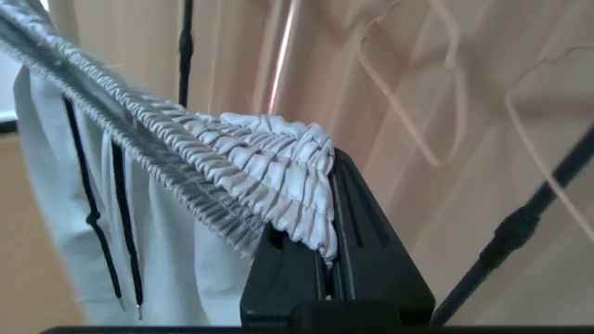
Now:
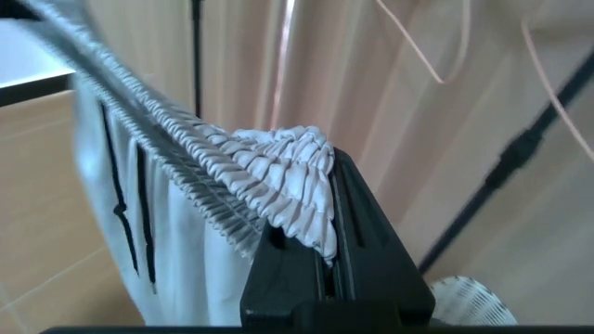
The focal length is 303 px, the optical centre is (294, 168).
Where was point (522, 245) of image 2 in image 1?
[516, 319]
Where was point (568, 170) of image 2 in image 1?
[559, 243]
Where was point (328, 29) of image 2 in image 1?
[316, 89]
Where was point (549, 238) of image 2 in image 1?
[545, 314]
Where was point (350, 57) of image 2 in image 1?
[337, 118]
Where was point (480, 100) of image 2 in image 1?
[467, 168]
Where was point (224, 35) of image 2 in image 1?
[212, 88]
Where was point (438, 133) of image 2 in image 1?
[426, 197]
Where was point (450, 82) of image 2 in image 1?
[437, 148]
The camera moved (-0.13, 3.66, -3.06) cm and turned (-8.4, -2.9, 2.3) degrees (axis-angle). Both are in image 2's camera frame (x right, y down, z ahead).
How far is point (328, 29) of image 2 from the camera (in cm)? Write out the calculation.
In image 1: (316, 89)
Lens distortion: small
With the camera's turn undone = (316, 89) rotated by (8.4, 2.9, -2.3) degrees = (329, 38)
Disparity in y = 38 - 29 = 9 px, too small to triangulate
Depth ≈ 71.5 cm
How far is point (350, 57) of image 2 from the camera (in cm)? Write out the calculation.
In image 1: (337, 118)
Lens distortion: small
With the camera's turn undone = (337, 118) rotated by (8.4, 2.9, -2.3) degrees = (352, 68)
Disparity in y = 68 - 57 = 11 px
Pixels from centre = 68 - 168 = -100 px
Depth = (focal length × move down - pixels from centre × move ahead) / disparity = (303 × 3.66 - (-100) × (-3.06)) / 11 = (1108.98 - 306) / 11 = 802.98 / 11 = 73.0 cm
